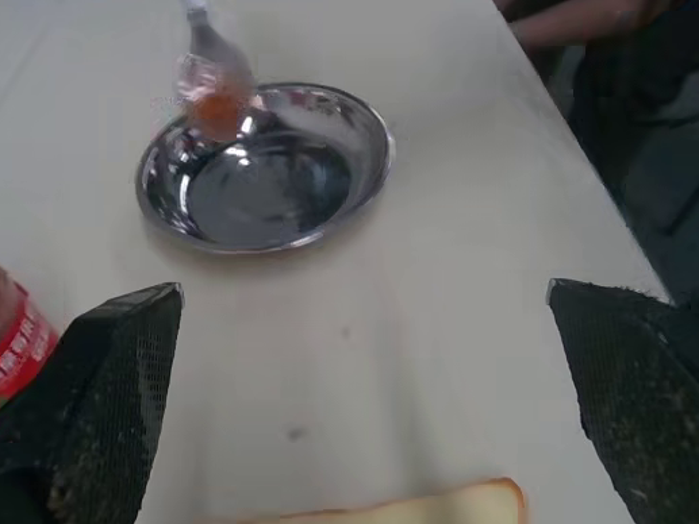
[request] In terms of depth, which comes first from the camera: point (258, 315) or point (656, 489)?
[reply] Point (656, 489)
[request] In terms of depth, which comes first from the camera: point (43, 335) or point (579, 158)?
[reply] Point (43, 335)
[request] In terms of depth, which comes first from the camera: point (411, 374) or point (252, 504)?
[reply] Point (252, 504)
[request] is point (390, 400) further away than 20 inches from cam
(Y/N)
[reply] N
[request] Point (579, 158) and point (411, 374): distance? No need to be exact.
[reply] Approx. 7 inches
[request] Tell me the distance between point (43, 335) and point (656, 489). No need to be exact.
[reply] Approx. 9 inches
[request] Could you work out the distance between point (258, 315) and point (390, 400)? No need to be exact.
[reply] Approx. 3 inches
